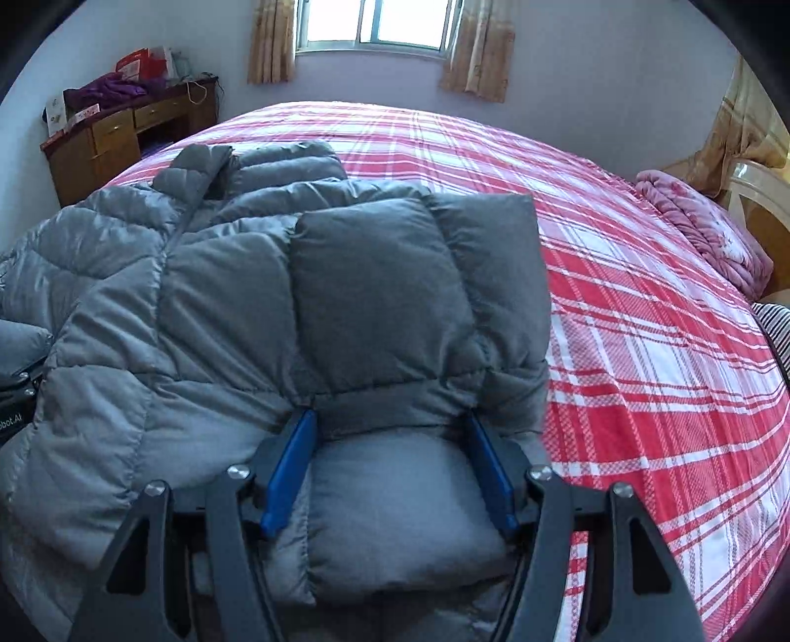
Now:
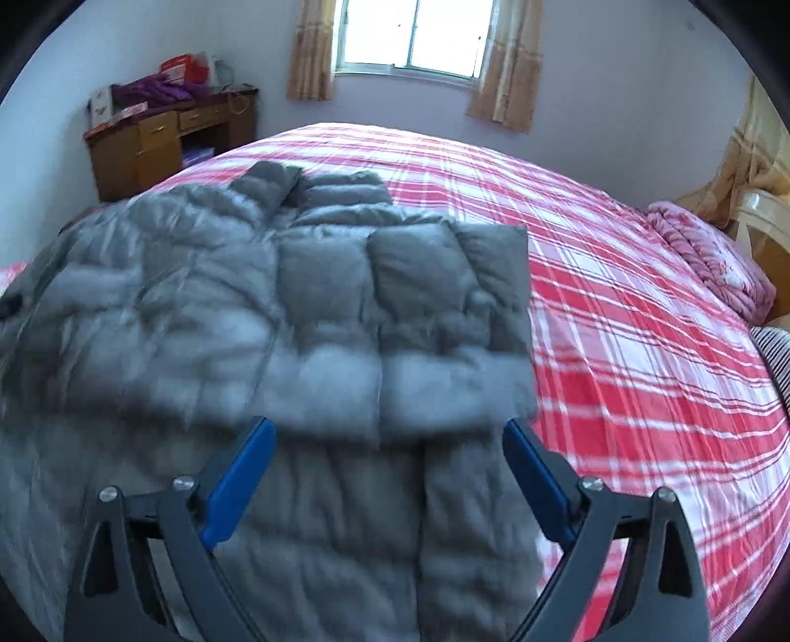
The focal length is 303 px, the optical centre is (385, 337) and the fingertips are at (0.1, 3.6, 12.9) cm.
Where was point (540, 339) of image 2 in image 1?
[558, 361]
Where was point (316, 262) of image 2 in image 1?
[206, 276]
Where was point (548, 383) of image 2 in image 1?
[573, 427]
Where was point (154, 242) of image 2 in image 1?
[59, 276]
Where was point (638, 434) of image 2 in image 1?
[675, 476]
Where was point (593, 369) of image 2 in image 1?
[626, 396]
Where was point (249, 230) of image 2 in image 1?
[157, 239]
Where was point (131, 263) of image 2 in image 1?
[37, 308]
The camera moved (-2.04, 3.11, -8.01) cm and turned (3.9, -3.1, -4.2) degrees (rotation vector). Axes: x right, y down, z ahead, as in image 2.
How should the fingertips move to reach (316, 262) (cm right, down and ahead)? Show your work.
Same point in image 1: (206, 276)
Lens distortion: too large to triangulate
Depth by eye ≈ 21.0 cm
Right of the camera ≈ -5.0 cm
Down from the camera ≈ -5.4 cm
From the fingertips = (right, down, depth) - fingertips = (-5.0, -5.4, 21.0) - (0.1, 3.6, 12.9) = (-5.1, -9.0, 8.1) cm
If I closed now, would that point be between the fingertips? no
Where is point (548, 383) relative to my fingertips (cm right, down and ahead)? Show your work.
Same point in image 1: (573, 427)
Lens distortion: too large to triangulate
Depth by eye ≈ 20.1 cm
Right of the camera ≈ 12.2 cm
Down from the camera ≈ 3.4 cm
From the fingertips = (right, down, depth) - fingertips = (12.2, 3.4, 20.1) - (0.1, 3.6, 12.9) = (12.1, -0.2, 7.2) cm
If I closed now, would that point be between the fingertips? no
